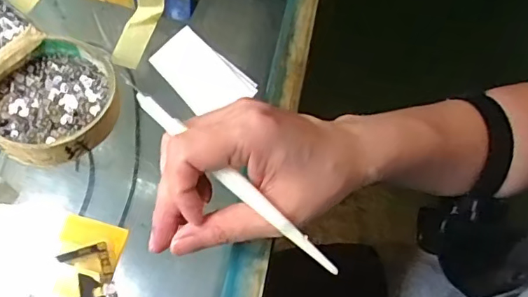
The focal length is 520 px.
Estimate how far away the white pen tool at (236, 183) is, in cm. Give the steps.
Edge pixels: (135, 93), (336, 274)
True size parallel to the image plane ≈ 14.0 cm
Size in the image = √((336 − 135)² + (274 − 93)²) = 270 px
Distance = focal length × true size ÷ size in the image = 520 × 14.0 ÷ 270 = 27.0 cm
